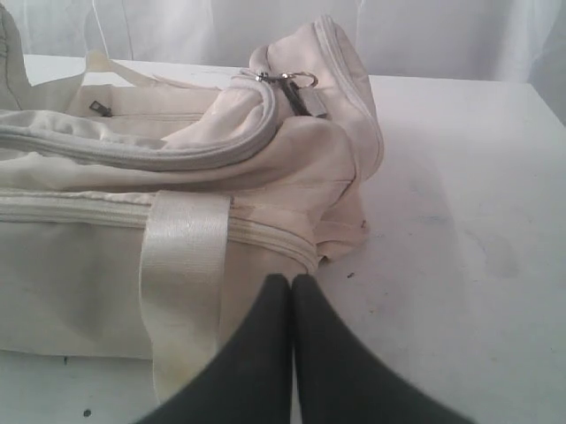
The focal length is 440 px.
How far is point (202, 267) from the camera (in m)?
0.201
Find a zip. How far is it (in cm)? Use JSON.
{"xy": [20, 207], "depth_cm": 21.8}
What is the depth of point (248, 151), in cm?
23.4
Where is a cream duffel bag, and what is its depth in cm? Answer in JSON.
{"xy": [156, 194], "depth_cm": 22.6}
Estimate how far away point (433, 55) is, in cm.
73.0
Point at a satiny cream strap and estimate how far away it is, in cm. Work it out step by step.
Position in the image: (183, 251)
Opposite edges: (140, 293), (219, 300)
Apparent size = sqrt((219 - 140)^2 + (300 - 293)^2) = 79 px
Real size ≈ 3.7 cm
Depth = focal length * real size / apparent size = 440 * 3.7 / 79 = 20.6 cm
